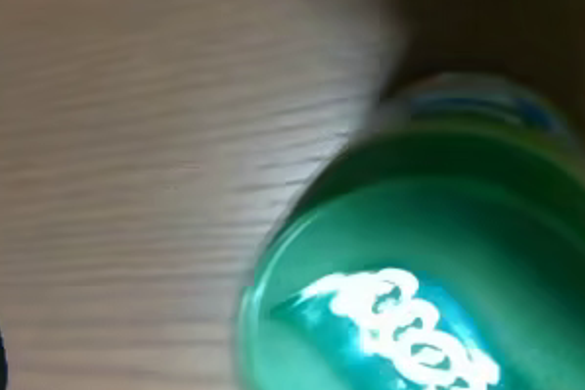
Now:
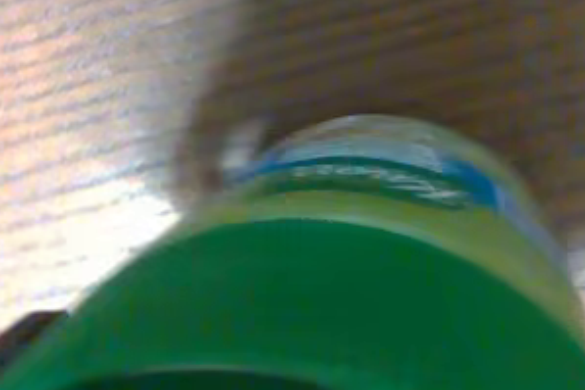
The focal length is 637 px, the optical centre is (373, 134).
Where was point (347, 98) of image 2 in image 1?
[484, 61]
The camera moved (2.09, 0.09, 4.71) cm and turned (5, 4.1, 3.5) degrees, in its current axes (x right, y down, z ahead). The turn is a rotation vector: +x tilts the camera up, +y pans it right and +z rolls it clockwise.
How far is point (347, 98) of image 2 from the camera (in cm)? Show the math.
Same point in image 1: (484, 61)
Lens distortion: small
With the camera's turn undone = (484, 61) rotated by (-5, -4.1, -3.5) degrees = (434, 112)
Parallax in x = 434 − 347 = 87 px
Pixels from centre = 434 − 373 = 61 px
Depth = (focal length × move right − pixels from centre × move ahead) ÷ parallax = (637 × 2.09 − 61 × 4.71) ÷ 87 = (1331.33 − 287.31) ÷ 87 = 1044.02 ÷ 87 = 12.0 cm
